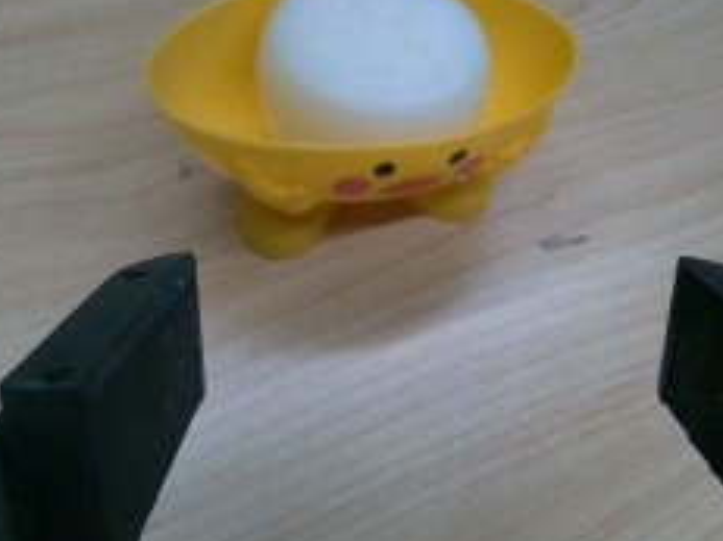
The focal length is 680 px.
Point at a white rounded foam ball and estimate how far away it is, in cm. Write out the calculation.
Location: (374, 54)
Endpoints: (258, 56), (489, 56)
Size in pixels = 489 − 258 = 231 px
Physical size ≈ 6.4 cm
Depth = focal length × physical size / size in pixels = 680 × 6.4 / 231 = 18.8 cm
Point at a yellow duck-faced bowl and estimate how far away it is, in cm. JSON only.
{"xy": [320, 170], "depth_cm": 17.3}
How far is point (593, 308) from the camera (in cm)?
22.0
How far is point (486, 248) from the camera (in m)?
0.228
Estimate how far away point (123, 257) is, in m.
0.208
